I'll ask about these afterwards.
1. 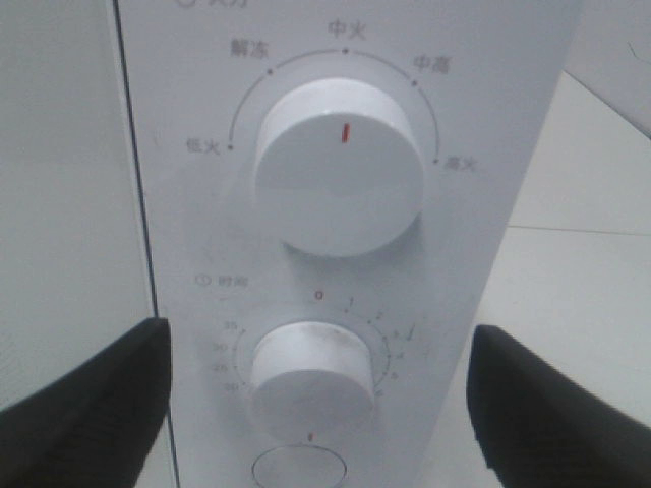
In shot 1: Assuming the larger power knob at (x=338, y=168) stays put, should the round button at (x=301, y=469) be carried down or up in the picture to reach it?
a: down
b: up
b
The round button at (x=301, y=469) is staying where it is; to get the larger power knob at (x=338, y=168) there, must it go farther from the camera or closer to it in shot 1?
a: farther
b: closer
a
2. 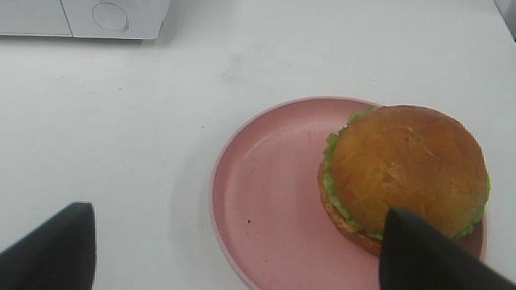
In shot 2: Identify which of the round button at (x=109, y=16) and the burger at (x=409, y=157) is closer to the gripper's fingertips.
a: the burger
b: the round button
a
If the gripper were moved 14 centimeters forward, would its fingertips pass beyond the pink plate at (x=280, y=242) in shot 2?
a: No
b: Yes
a
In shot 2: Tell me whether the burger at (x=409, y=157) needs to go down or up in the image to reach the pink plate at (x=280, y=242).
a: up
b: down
b
